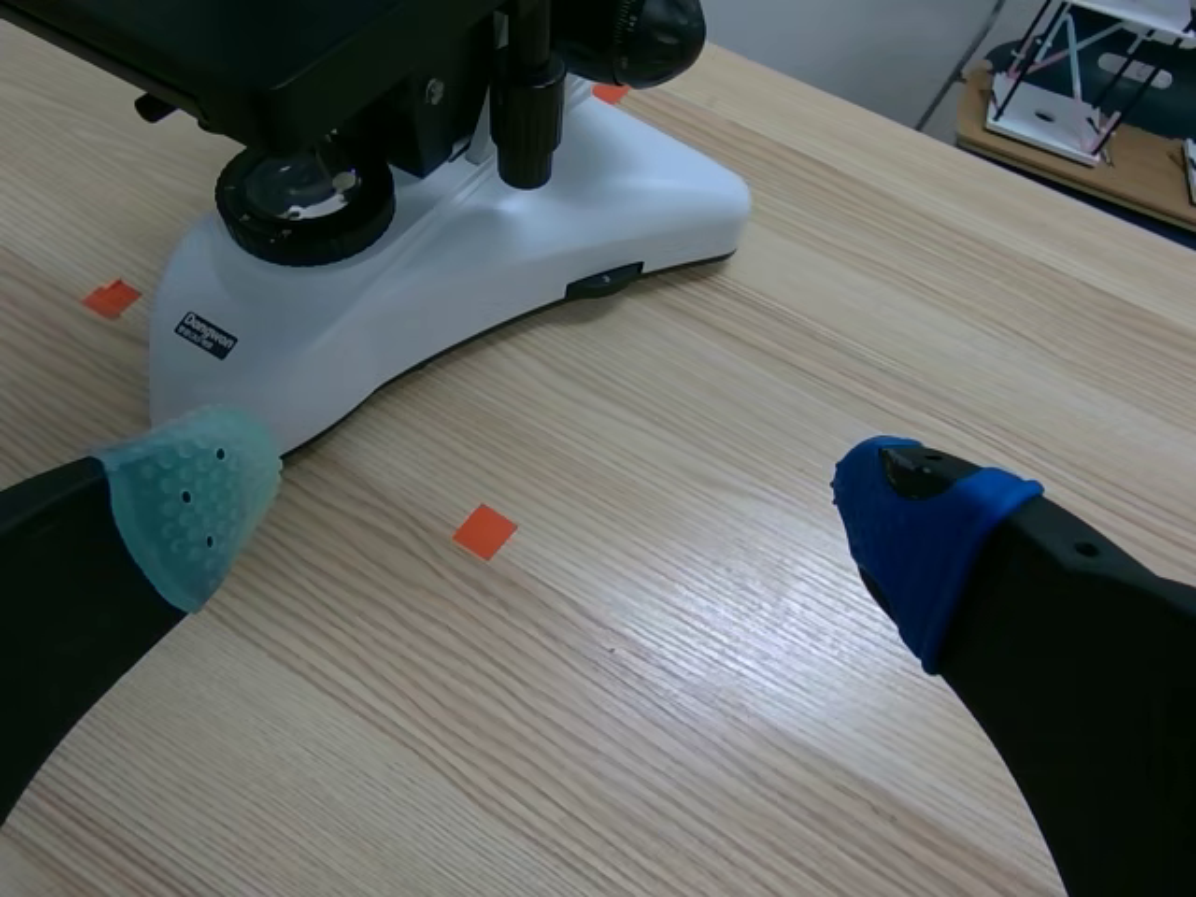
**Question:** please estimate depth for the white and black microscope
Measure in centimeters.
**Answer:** About 29.8 cm.

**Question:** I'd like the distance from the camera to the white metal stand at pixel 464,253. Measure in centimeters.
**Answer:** 30.3 cm.

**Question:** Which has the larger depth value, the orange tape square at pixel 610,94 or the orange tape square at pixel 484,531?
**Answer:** the orange tape square at pixel 610,94

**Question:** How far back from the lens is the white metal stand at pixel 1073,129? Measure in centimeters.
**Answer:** Roughly 100.2 cm from the viewpoint.

